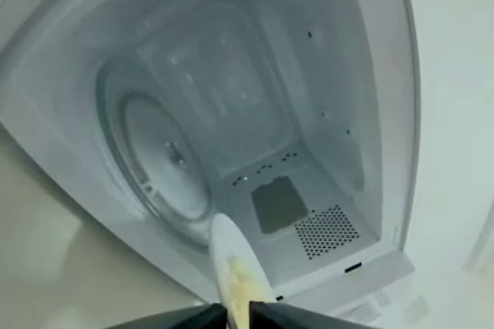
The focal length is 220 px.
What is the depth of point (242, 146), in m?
0.403
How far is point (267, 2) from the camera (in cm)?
19.7
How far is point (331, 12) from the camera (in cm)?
10.6
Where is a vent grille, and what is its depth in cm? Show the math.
Pixel: (327, 231)
Endpoints: (301, 241), (349, 220)
Apparent span = √((349 − 301)² + (241 − 220)²) = 52 px
Physical span ≈ 6.5 cm
Depth = focal length × physical span / apparent span = 220 × 6.5 / 52 = 27.5 cm
